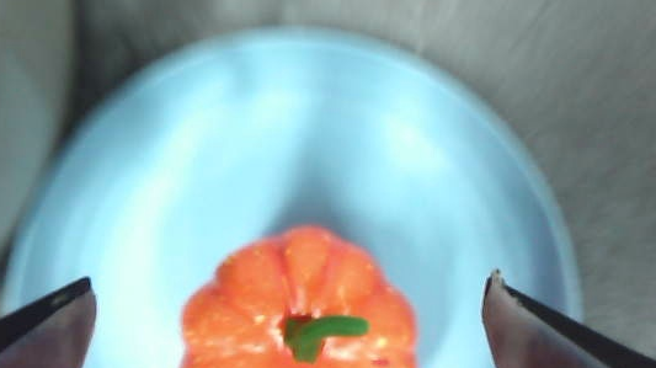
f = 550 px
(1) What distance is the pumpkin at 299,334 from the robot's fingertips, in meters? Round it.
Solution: 0.03
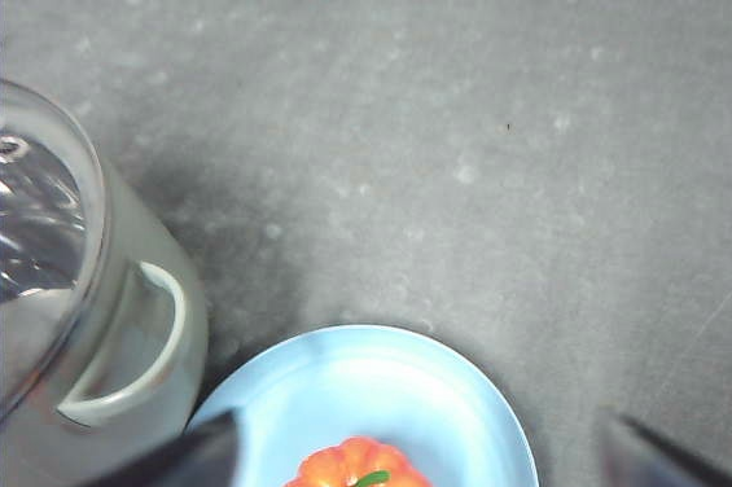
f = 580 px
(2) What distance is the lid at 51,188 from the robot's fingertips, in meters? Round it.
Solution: 0.28
